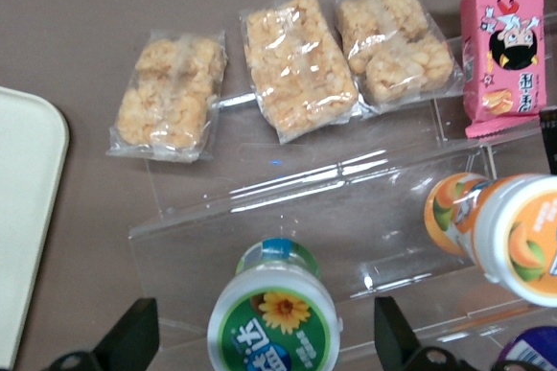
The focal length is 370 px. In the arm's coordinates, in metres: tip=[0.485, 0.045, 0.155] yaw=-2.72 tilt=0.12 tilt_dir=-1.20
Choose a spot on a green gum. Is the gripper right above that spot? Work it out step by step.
Green gum: pixel (272, 331)
Spot straight below the gripper: (269, 300)
Offset right in the image: about 0.002 m
Offset up in the image: about -0.010 m
Image right, in the arm's axes = (cos(yaw), sin(yaw)) = (cos(-2.72), sin(-2.72)) = (-0.912, -0.409)
Image up, in the arm's axes = (-sin(yaw), cos(yaw)) = (0.409, -0.912)
Move = offset right * image right + offset up * image up = 0.002 * (-0.912, -0.409) + (-0.010) * (0.409, -0.912) = (-0.006, 0.008) m
Goal = tip + move = (0.485, 0.045) + (-0.006, 0.008) = (0.479, 0.053) m
Distance to move = sqrt((-0.006)^2 + 0.008^2) = 0.010 m
Lined up (within 0.02 m)? 0.010 < 0.02, so yes
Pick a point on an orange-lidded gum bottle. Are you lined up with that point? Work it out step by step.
Orange-lidded gum bottle: pixel (538, 236)
Spot straight below the gripper: (269, 300)
Offset right in the image: about 0.110 m
Offset up in the image: about 0.026 m
Image right, in the arm's axes = (cos(yaw), sin(yaw)) = (cos(-2.72), sin(-2.72)) = (-0.912, -0.409)
Image up, in the arm's axes = (-sin(yaw), cos(yaw)) = (0.409, -0.912)
Move = offset right * image right + offset up * image up = 0.110 * (-0.912, -0.409) + 0.026 * (0.409, -0.912) = (-0.090, -0.069) m
Goal = tip + move = (0.485, 0.045) + (-0.090, -0.069) = (0.395, -0.024) m
Distance to move = sqrt((-0.090)^2 + (-0.069)^2) = 0.113 m
Lined up (within 0.02 m)? 0.113 >= 0.02, so no
